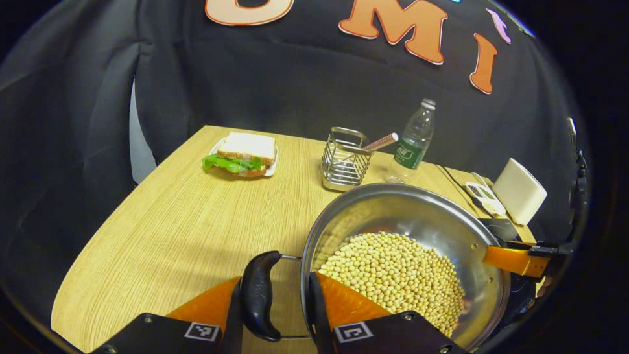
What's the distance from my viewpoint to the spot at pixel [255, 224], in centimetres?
27.0

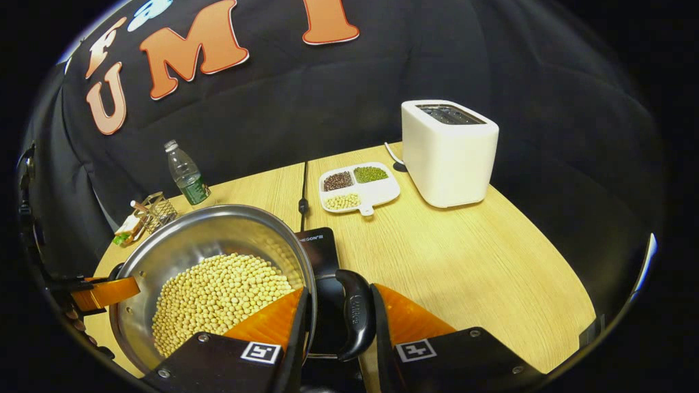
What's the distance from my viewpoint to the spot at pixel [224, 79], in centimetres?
46.0

